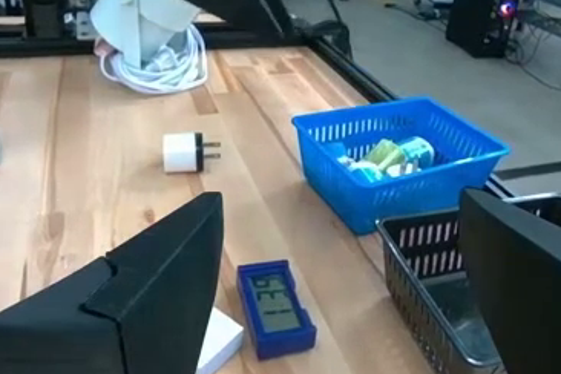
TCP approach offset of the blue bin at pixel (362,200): 23.0 centimeters
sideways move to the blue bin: Right by 3.1 centimeters
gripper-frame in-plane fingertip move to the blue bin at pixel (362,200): Right by 3.1 centimeters, down by 11.6 centimeters
